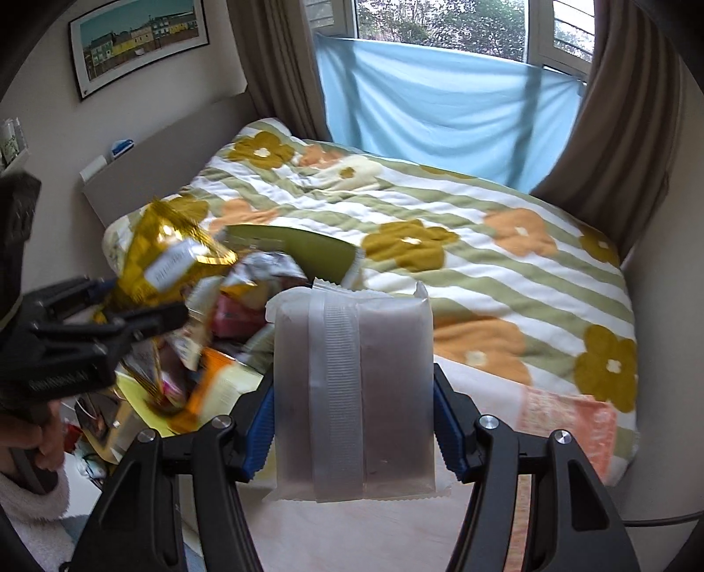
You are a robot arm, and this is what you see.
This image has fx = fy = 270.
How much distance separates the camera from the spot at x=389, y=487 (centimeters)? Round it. Roughly 9 centimeters.
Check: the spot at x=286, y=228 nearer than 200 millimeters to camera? no
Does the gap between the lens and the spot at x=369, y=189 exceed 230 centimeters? no
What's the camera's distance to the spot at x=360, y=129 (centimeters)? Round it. The spot at x=360, y=129 sits about 129 centimeters away.
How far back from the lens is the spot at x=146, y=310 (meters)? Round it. Depth: 0.13 meters.
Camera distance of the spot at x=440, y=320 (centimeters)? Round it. Around 60 centimeters.
